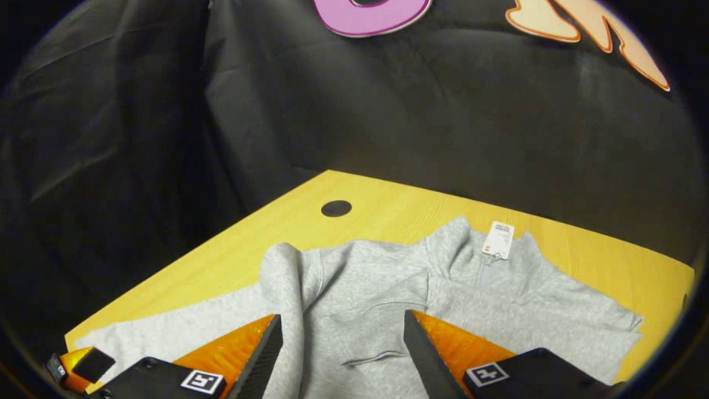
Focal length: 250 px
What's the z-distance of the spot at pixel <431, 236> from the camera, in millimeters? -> About 327 mm.
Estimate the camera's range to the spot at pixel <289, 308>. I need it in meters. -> About 0.215 m.
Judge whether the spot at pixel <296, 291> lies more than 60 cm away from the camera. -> No.
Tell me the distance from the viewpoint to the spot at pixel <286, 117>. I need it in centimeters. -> About 64.8 cm.
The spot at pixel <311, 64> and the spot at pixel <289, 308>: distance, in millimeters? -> About 568 mm.
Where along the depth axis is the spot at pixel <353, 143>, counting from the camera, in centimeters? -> About 58.2 cm.
